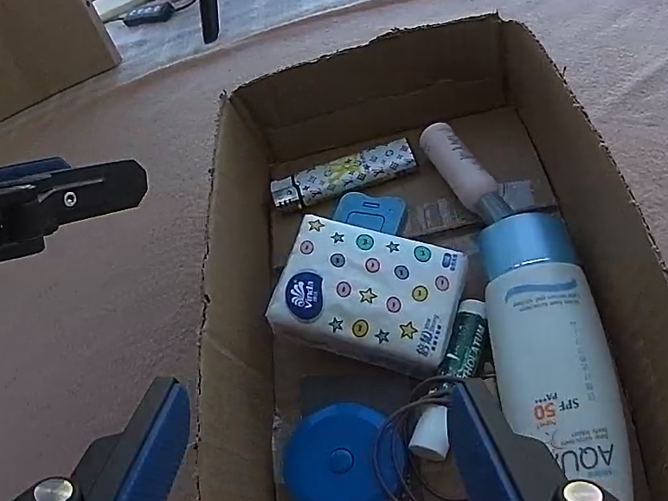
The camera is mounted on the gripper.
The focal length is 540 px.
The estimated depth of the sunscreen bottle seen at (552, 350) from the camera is 183 mm.
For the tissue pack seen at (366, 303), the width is 74 mm.
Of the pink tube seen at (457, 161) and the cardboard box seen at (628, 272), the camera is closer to the cardboard box.
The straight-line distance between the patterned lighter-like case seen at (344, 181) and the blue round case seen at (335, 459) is 148 mm.
